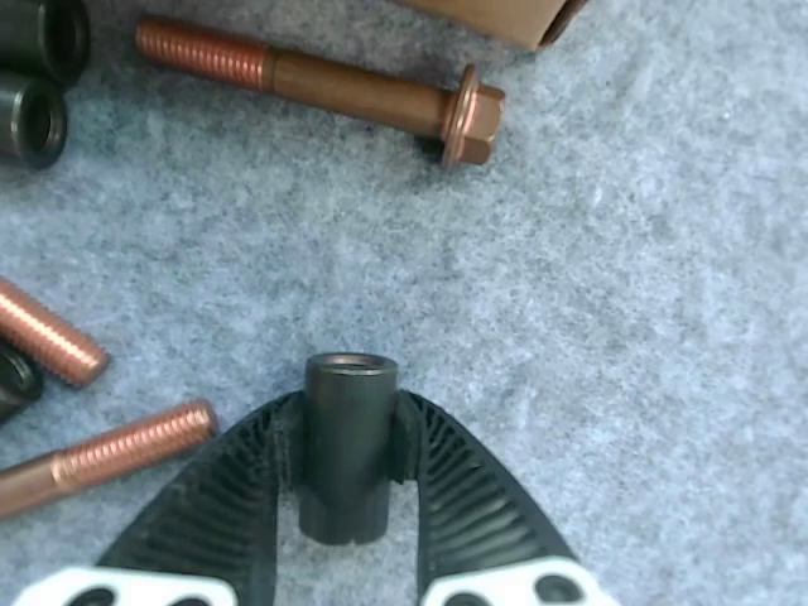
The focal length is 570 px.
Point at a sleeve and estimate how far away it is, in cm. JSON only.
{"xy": [350, 380], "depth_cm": 11.1}
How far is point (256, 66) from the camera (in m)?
0.129
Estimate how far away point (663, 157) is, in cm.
14.6
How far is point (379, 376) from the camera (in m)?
0.113
